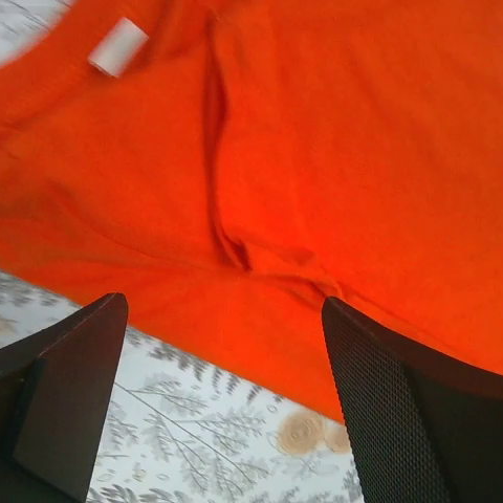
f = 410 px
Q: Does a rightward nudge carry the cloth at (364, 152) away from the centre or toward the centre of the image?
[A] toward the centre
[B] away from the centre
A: [B]
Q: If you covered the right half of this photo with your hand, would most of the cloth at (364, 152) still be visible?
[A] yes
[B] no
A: [B]
